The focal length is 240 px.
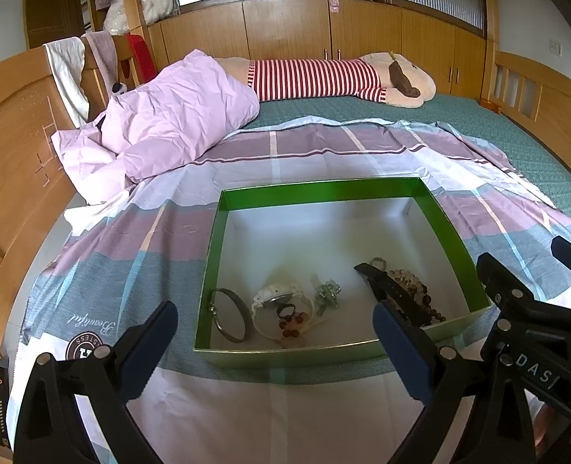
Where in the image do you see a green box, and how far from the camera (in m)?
(212, 258), 0.245 m

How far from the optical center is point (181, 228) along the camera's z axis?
1.217ft

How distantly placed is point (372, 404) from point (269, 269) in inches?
8.04

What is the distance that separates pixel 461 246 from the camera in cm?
21.8

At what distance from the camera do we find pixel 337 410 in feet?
0.600

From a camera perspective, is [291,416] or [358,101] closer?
[291,416]

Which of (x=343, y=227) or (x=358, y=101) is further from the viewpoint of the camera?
(x=358, y=101)

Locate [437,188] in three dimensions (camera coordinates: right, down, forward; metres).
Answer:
(0.298, -0.084, 0.399)

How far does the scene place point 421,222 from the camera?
0.310 m

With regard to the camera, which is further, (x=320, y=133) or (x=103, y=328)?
(x=320, y=133)

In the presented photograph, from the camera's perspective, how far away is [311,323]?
0.822 ft

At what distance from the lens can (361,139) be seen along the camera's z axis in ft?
1.824

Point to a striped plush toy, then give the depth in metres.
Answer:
(333, 78), 0.796 metres

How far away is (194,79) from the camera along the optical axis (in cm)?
53.8

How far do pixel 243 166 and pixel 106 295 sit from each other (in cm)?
36.3

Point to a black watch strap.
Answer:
[392, 294]

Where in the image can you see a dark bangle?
[231,316]

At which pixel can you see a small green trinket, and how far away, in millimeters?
(327, 294), 264 millimeters

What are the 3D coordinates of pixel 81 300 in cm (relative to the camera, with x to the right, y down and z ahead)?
(-31.3, 10.6, 26.3)

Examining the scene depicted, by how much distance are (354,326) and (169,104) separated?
604 millimetres

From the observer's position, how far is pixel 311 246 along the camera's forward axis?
0.329 m

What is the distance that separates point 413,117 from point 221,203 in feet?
2.463

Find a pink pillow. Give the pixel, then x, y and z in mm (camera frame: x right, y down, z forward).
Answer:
(180, 109), at (-250, -298, 491)
